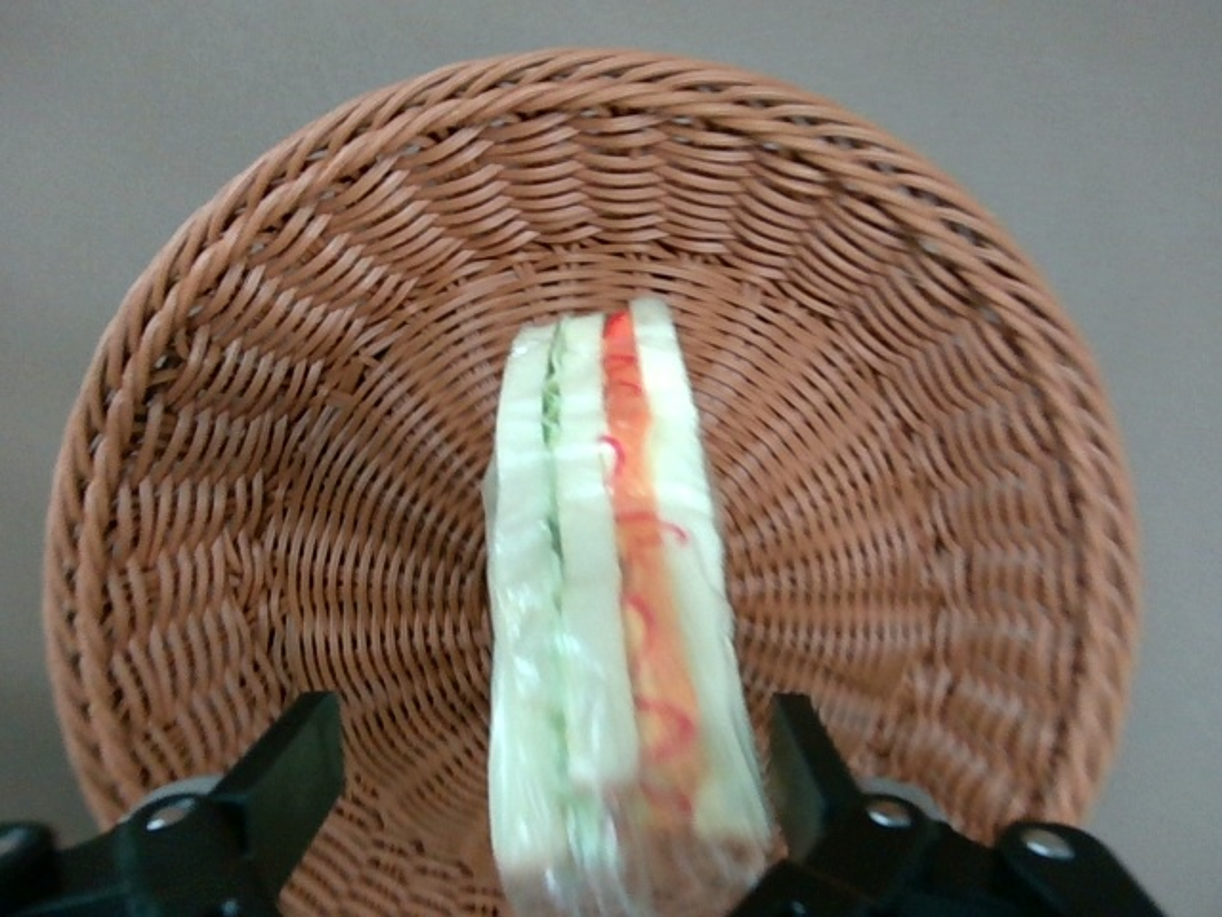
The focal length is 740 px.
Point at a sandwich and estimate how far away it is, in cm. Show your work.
Position in the image: (611, 621)
Edges: (494, 642), (726, 598)
Span in the image = √((726 − 494)² + (642 − 598)²) = 236 px
Physical span ≈ 4.8 cm
Depth = focal length × physical span / span in the image = 740 × 4.8 / 236 = 15.1 cm
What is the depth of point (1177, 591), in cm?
25.7
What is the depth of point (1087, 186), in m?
0.24
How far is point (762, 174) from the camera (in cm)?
19.3
